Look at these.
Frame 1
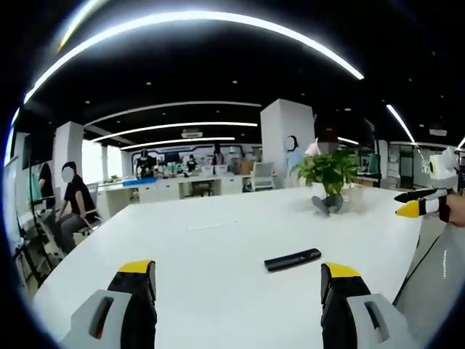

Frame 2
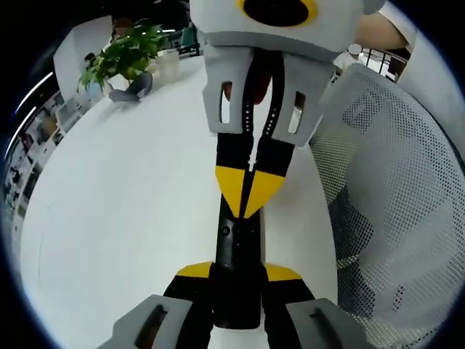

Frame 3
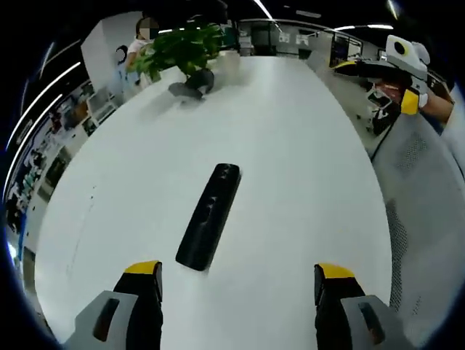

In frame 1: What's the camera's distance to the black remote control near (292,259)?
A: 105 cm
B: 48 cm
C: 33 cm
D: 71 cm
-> C
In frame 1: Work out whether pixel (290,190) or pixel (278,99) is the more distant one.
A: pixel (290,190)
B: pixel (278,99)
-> B
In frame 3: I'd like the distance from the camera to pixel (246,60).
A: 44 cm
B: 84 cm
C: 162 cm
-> B
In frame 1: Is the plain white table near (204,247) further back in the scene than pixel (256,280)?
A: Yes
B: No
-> A
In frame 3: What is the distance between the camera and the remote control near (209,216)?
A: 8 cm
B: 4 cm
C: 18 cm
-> C
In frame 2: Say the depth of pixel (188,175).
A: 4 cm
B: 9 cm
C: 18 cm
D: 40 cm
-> C
